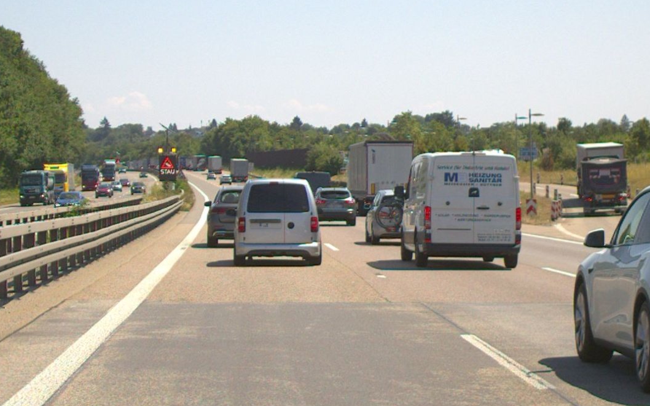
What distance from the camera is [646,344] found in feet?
55.1

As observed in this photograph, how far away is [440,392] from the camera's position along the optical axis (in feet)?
51.5

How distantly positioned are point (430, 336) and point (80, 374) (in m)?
5.17

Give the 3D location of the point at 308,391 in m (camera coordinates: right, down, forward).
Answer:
(-0.12, 1.39, 15.64)

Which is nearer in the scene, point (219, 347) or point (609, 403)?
point (609, 403)

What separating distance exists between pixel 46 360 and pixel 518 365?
4182 mm

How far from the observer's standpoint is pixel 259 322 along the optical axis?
912 inches

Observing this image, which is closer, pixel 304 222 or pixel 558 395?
pixel 558 395

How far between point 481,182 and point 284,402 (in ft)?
83.5

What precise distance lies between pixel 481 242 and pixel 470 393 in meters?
24.4

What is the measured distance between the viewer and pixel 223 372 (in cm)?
1725

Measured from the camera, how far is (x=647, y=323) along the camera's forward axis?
54.1 ft

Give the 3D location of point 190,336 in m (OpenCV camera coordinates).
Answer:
(-1.36, 1.34, 21.18)

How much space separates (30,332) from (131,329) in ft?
3.52

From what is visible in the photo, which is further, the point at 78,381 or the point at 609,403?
the point at 78,381

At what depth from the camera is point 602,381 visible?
16.6m

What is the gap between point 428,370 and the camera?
17.6 meters

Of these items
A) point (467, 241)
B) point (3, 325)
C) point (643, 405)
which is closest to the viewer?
point (643, 405)

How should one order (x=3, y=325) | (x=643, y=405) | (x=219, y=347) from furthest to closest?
(x=3, y=325) → (x=219, y=347) → (x=643, y=405)

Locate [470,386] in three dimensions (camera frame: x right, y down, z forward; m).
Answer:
(1.11, 1.40, 16.17)

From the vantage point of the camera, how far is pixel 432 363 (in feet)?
59.8

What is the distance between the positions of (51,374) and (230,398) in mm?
2450

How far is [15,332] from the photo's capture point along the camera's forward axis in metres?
22.1
